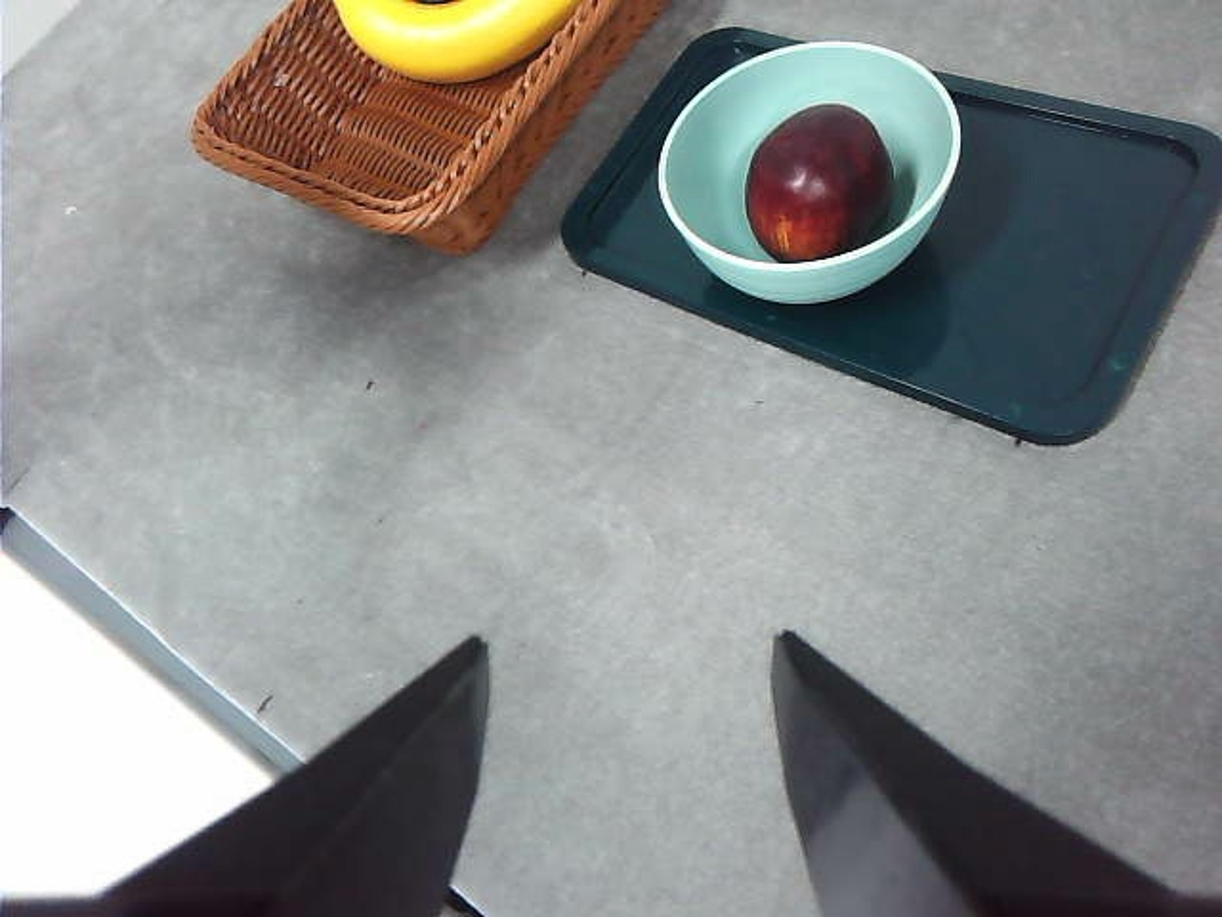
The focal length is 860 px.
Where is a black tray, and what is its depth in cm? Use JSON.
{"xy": [1070, 287], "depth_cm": 35.6}
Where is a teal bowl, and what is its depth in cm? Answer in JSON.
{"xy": [711, 214], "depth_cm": 38.8}
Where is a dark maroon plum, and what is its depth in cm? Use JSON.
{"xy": [816, 180], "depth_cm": 34.6}
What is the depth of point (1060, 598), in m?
0.309
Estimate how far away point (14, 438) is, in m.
0.492
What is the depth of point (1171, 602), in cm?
29.9
